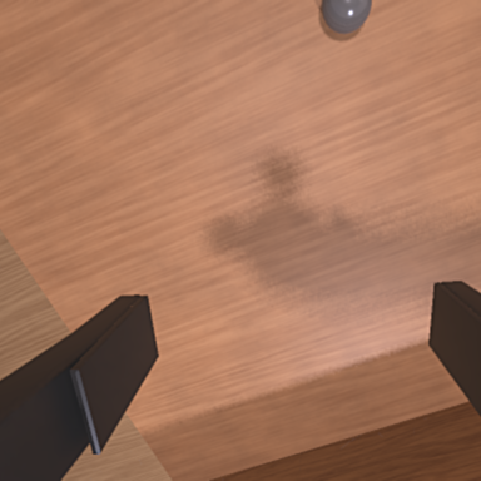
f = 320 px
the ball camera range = 25.9 centimeters
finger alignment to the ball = right 4.7 centimeters; up 15.6 centimeters
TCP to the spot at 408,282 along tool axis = 24.8 centimeters
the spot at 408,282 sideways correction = right 14.1 centimeters
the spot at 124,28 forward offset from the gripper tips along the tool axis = 25.0 centimeters
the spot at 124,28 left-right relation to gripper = left
